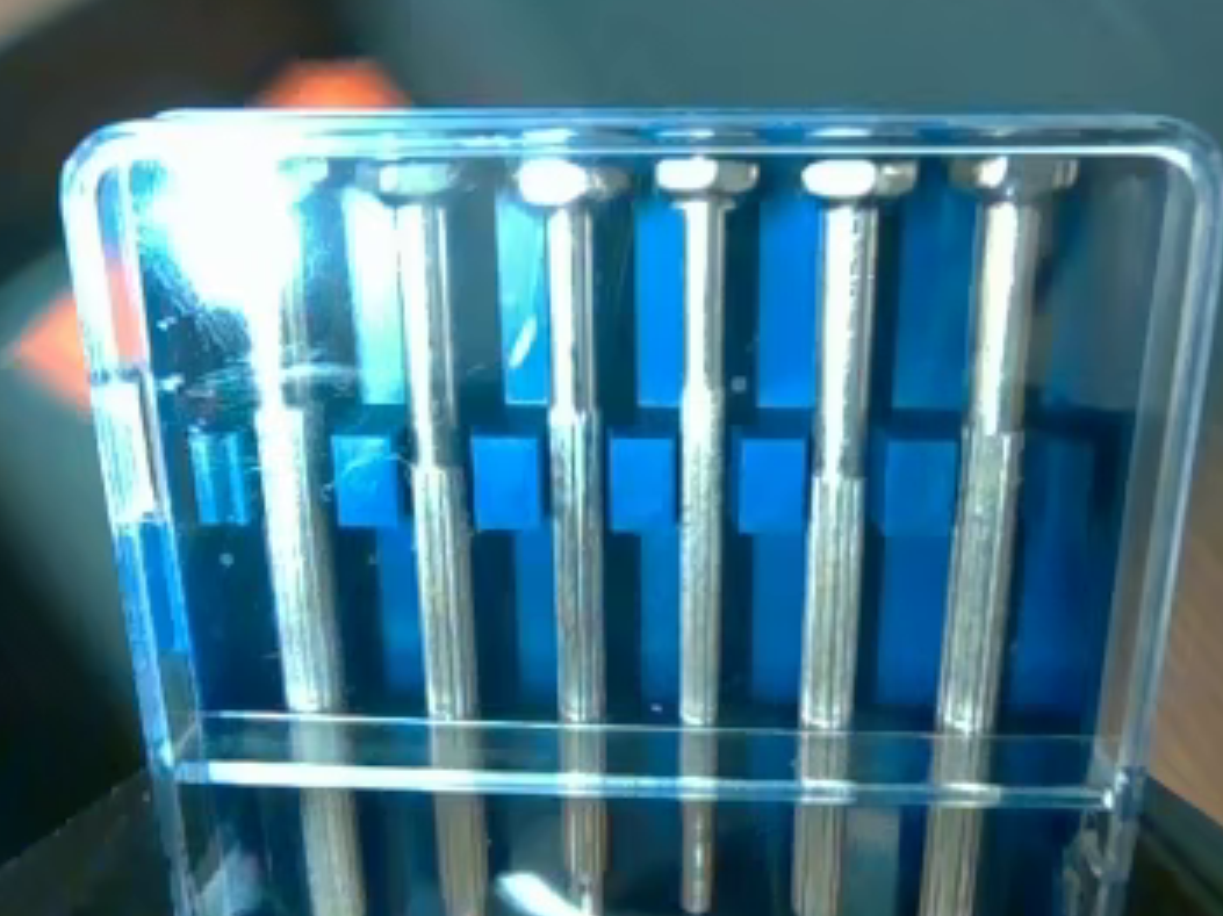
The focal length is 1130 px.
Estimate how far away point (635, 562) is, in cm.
8.3
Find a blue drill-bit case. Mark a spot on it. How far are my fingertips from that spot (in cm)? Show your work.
Where the fingertips would meet: pixel (621, 849), depth ≈ 9.5 cm
Blue drill-bit case: pixel (235, 224), depth ≈ 7.8 cm
Forward = object depth − fingertip depth = 7.8 − 9.5 = -1.7 cm
Right of the fingertips ≈ -2.7 cm
Down from the fingertips ≈ -4.9 cm
Total distance = √(forward² + right² + down²) = √((-1.7)² + (-2.7)² + (-4.9)²) = 5.8 cm
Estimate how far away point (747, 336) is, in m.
0.078
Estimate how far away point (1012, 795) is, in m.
0.084
